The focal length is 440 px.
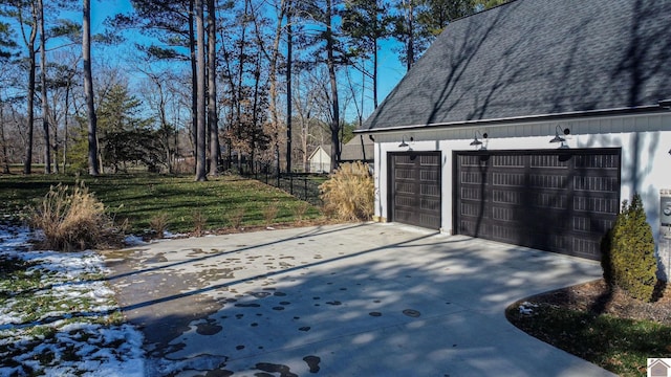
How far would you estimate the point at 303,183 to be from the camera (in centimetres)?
2192

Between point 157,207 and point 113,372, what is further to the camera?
point 157,207

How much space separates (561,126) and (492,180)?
1.85 meters

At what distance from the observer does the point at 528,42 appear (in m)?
9.92

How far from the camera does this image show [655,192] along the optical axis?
6512 millimetres

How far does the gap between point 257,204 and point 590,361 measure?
41.0 ft

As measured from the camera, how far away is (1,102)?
28.4 meters

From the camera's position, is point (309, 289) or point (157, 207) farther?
point (157, 207)

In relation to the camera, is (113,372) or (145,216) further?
(145,216)

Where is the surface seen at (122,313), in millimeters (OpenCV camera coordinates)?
(-2449, 1438, 5074)

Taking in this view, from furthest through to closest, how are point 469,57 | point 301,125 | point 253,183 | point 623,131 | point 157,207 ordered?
point 301,125, point 253,183, point 157,207, point 469,57, point 623,131

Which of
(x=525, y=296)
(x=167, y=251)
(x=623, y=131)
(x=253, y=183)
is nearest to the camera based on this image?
(x=525, y=296)

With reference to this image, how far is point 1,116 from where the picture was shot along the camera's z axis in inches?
1500

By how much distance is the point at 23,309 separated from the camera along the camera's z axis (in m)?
5.04

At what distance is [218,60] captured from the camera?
28938mm

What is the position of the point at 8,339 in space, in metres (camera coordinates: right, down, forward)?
(-3.09, 1.43, 4.18)

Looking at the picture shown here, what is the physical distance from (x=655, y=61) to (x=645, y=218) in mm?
2826

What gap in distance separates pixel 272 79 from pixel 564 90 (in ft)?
66.0

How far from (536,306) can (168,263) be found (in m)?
5.76

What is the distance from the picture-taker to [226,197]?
1653cm

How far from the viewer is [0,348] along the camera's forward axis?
13.1 ft

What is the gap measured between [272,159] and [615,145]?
901 inches

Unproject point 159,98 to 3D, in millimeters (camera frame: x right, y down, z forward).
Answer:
(-16733, -8541, 42125)
